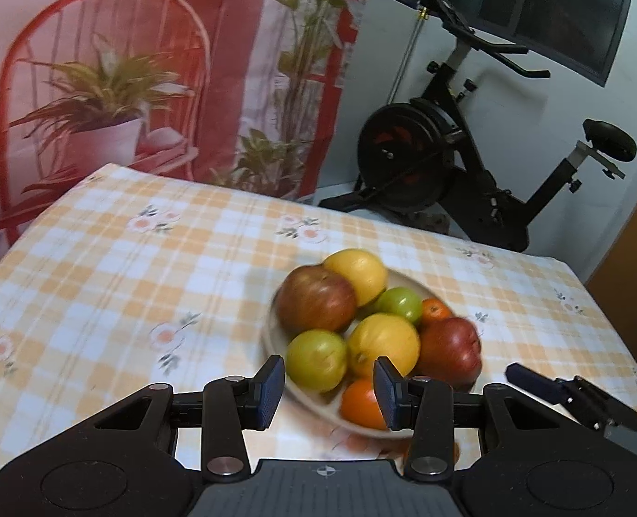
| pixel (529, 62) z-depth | 43 inches |
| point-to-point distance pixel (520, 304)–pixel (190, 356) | 17 inches |
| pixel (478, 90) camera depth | 52 inches |
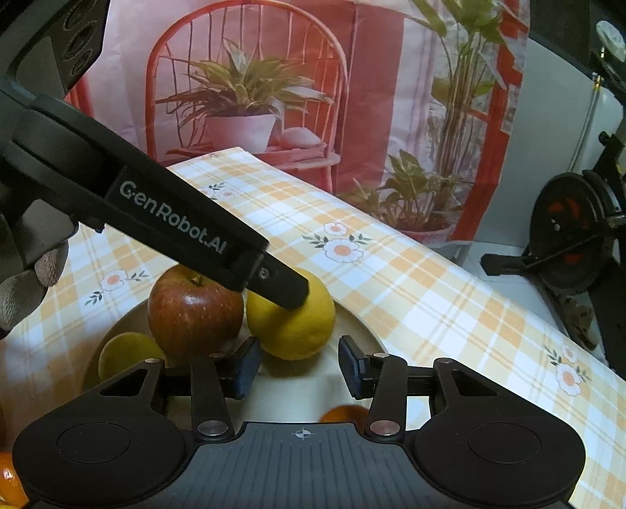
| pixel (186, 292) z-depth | 6 inches |
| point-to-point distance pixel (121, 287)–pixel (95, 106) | 19 inches |
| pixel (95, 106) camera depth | 17 inches |
